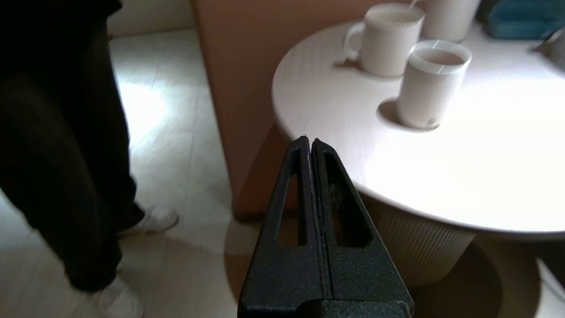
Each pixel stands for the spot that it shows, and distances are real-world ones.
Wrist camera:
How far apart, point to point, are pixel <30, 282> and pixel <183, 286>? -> 55.0 cm
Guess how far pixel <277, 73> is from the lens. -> 60.2 cm
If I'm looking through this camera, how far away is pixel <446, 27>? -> 64.1 cm
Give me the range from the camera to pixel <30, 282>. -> 108.8 cm
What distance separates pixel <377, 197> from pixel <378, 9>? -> 36.1 cm
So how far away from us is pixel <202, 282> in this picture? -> 106.2 cm
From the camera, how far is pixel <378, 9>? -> 56.3 cm
